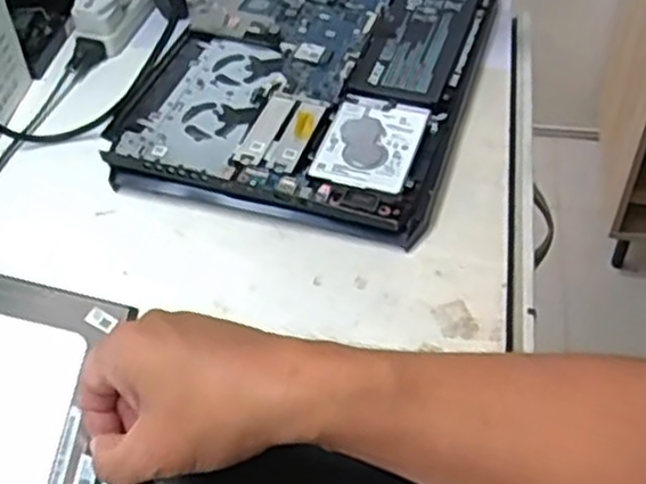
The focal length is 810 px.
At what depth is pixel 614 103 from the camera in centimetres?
167.4

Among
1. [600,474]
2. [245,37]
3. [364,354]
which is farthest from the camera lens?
[245,37]

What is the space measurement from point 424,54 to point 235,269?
26.3 cm

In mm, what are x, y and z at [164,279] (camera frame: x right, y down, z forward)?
(-110, 26, 570)

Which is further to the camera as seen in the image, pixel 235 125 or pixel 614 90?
pixel 614 90

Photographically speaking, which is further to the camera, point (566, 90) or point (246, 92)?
point (566, 90)

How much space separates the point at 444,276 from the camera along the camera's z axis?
1.824ft

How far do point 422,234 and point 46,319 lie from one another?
0.842 ft

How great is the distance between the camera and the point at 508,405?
37.9 cm

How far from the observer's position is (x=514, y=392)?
1.256 ft

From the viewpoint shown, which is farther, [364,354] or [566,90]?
[566,90]

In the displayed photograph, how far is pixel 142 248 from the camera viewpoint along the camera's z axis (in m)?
0.588

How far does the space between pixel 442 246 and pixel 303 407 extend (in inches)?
8.82

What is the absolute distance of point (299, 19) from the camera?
0.739 meters

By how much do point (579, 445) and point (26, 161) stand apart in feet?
1.589

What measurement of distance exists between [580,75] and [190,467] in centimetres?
144.3

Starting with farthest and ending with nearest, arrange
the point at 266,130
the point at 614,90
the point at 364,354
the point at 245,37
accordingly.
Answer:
the point at 614,90
the point at 245,37
the point at 266,130
the point at 364,354

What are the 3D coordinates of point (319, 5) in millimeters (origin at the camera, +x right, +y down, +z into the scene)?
(-3, -221, 753)

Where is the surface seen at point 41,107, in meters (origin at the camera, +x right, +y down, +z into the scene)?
(-0.250, -0.120, 0.725)

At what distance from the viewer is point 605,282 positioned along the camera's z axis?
1.512 metres

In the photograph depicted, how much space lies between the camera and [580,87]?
1.660m

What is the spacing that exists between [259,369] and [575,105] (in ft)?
4.820

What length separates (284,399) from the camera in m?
0.383
